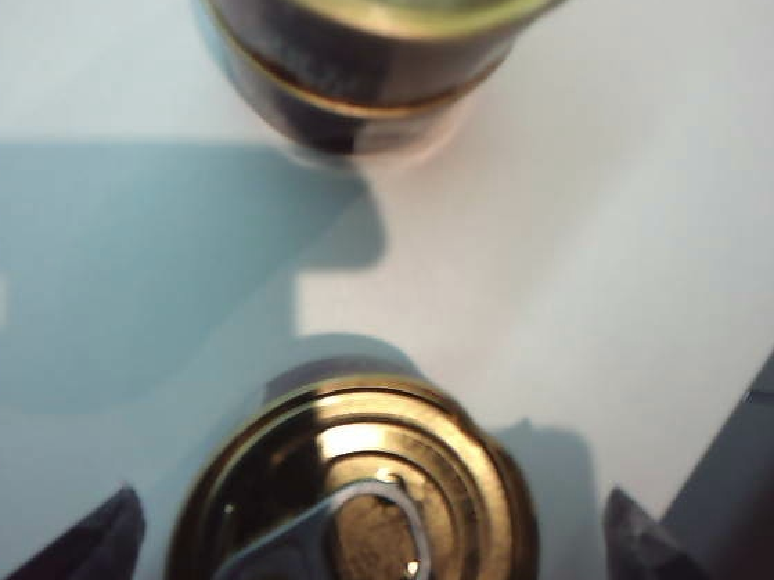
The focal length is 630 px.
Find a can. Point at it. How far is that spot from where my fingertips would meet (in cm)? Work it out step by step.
Where the fingertips would meet: at (371, 512), depth: about 9.5 cm
Can: at (363, 483), depth: about 9.4 cm
Forward = object depth - fingertip depth = 9.4 - 9.5 = -0.1 cm
Right of the fingertips: about -0.1 cm
Down from the fingertips: about -0.5 cm
Total distance = sqrt(forward^2 + right^2 + down^2) = sqrt((-0.1)^2 + (-0.1)^2 + (-0.5)^2) = 0.5 cm
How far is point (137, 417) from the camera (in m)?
0.12
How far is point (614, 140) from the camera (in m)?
0.15
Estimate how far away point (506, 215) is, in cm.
14.0
